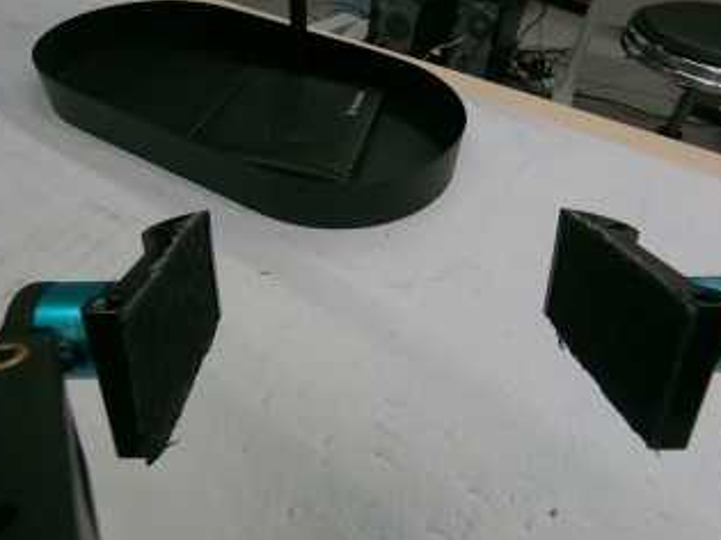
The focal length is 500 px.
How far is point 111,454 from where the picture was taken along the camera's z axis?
16.8 centimetres

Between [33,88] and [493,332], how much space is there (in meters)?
0.346

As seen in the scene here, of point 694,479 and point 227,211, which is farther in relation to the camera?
point 227,211

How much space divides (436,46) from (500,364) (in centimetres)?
156.6

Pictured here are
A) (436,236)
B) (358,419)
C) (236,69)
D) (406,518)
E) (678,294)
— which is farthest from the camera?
(236,69)

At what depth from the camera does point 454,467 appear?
6.89 inches

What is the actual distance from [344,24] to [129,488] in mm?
1845

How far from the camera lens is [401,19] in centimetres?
143.3

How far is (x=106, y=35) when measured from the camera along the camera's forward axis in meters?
0.370

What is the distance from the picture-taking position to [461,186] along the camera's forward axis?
291 mm

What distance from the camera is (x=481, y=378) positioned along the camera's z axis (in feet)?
0.662

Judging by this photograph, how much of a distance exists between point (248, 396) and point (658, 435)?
14.1 cm

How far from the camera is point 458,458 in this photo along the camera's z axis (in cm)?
17.7

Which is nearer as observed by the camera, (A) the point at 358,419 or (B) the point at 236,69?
(A) the point at 358,419

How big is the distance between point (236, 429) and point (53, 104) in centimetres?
25.7

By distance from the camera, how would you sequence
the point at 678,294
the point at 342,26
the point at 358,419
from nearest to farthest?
the point at 678,294 < the point at 358,419 < the point at 342,26

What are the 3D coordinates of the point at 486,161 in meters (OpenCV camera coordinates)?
(0.078, -0.068, 0.312)

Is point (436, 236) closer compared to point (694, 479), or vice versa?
point (694, 479)

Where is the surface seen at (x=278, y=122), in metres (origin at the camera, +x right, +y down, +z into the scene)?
(-0.051, -0.090, 0.303)

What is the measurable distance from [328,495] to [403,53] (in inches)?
59.80

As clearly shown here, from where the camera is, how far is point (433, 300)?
0.228 m

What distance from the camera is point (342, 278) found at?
234mm

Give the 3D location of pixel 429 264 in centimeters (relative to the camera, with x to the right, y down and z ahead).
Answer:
(3.3, -0.3, 24.4)
